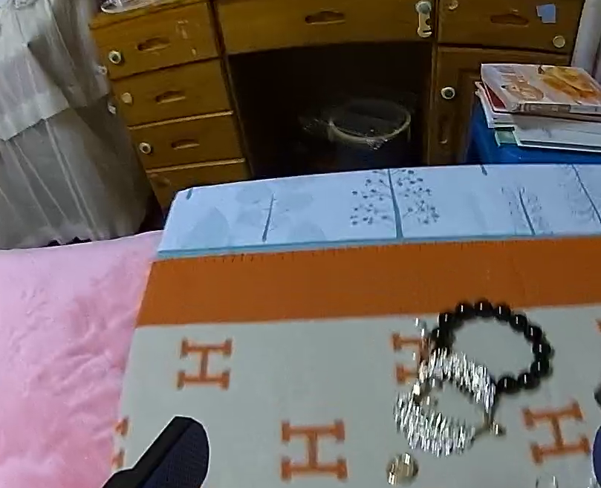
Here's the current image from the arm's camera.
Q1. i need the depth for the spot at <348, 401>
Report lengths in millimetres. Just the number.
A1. 313

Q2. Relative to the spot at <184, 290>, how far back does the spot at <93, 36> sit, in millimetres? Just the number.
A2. 597

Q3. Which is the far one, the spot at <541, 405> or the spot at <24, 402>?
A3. spot at <24, 402>

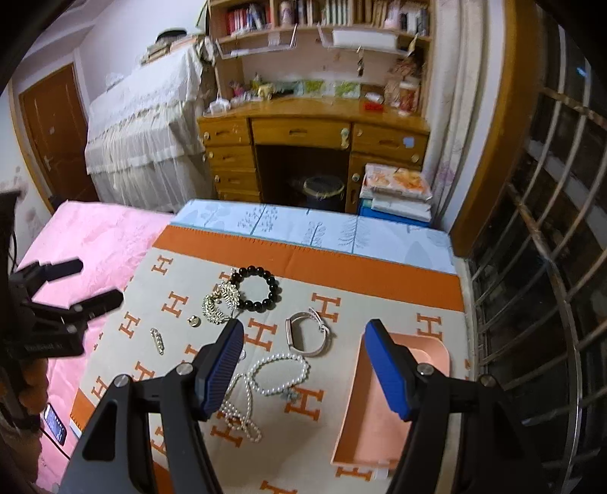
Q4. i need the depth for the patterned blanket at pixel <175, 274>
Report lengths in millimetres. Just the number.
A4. 413

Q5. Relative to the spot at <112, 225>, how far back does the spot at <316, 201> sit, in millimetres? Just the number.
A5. 522

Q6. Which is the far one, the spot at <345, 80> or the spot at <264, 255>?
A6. spot at <345, 80>

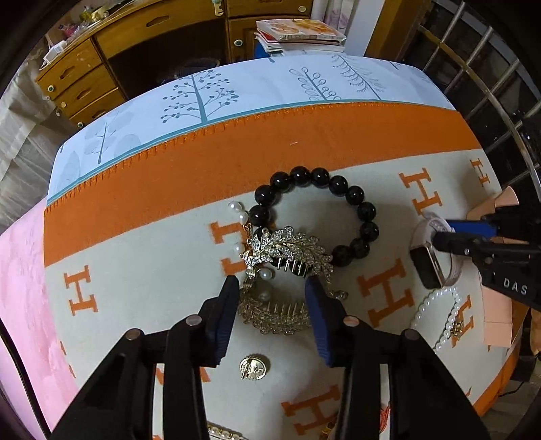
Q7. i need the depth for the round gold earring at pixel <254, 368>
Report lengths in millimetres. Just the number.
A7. 123

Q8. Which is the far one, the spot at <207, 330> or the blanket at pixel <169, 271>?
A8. blanket at pixel <169, 271>

